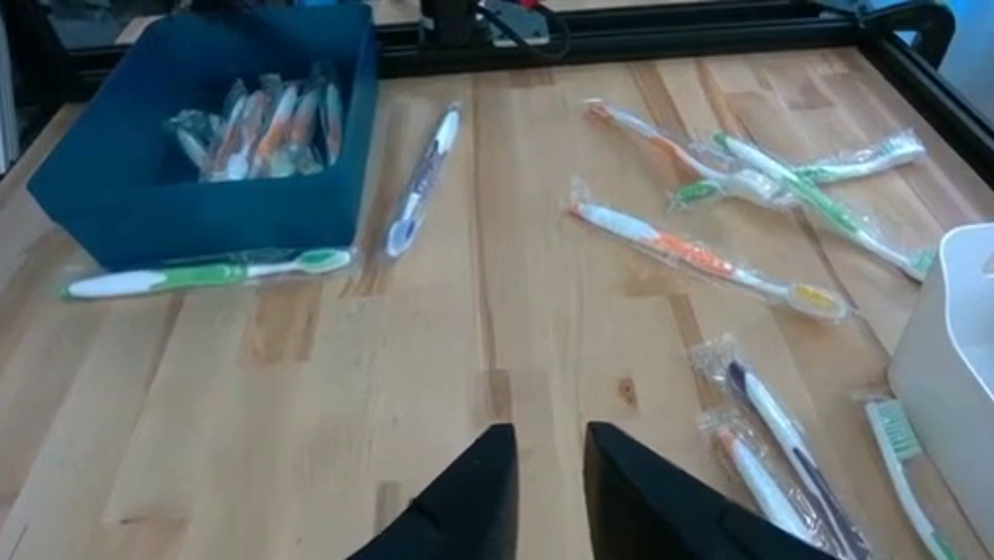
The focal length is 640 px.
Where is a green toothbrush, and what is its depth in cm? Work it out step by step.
Location: (321, 261)
Edge pixels: (63, 291), (352, 258)
Size in the image = √((352 - 63)² + (291 - 258)²) = 291 px
Actual size ≈ 18.2 cm
Distance = focal length · actual size / size in the image = 640 · 18.2 / 291 = 40.0 cm
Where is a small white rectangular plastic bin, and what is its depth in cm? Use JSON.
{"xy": [965, 374], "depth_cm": 26.1}
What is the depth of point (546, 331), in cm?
36.1
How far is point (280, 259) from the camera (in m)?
0.402
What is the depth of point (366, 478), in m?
0.305
